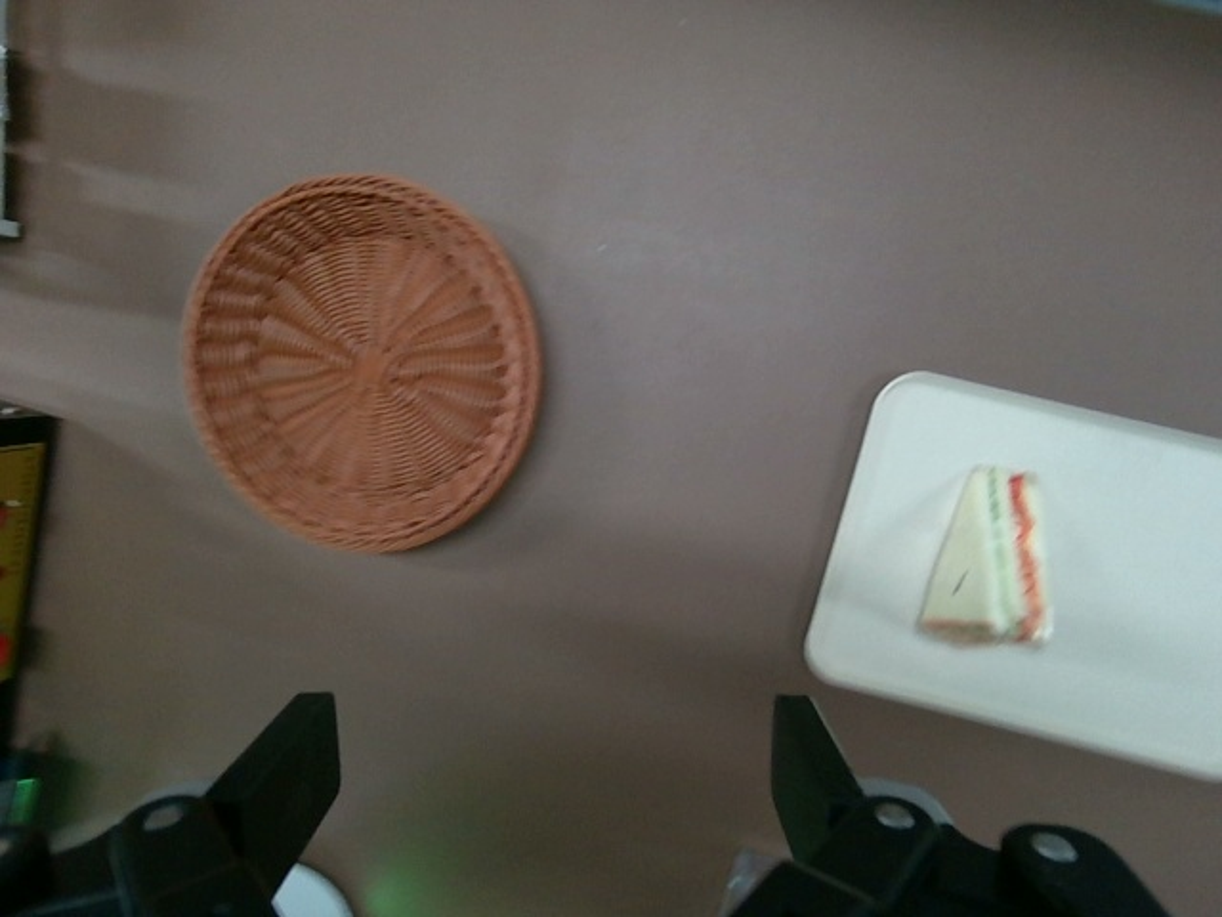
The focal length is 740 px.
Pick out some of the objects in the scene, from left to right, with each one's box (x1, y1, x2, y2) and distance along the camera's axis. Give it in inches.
1. black and yellow box: [0, 399, 57, 741], 25.0 in
2. brown wicker basket: [185, 176, 540, 552], 24.3 in
3. white rectangular tray: [806, 373, 1222, 779], 23.8 in

